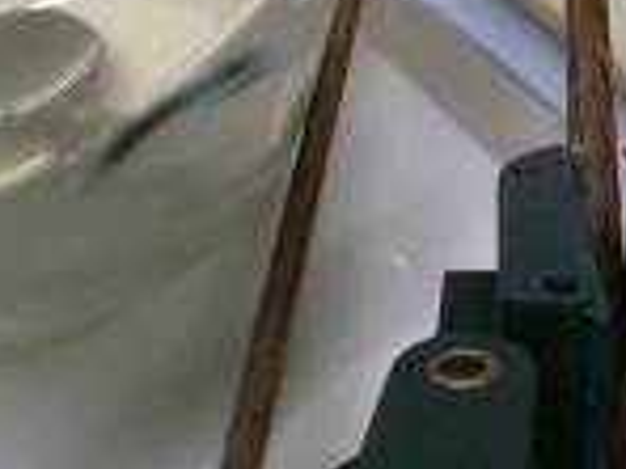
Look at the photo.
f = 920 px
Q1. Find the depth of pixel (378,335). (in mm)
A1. About 165 mm from the camera.

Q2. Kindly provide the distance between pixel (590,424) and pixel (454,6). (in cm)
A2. I get 14.7 cm.

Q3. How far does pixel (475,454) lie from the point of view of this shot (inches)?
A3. About 2.4 in from the camera.

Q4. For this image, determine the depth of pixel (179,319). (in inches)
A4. I'd estimate 6.9 in.

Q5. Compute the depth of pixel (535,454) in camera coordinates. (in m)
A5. Roughly 0.063 m from the viewpoint.

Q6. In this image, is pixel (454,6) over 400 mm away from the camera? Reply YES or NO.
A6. NO

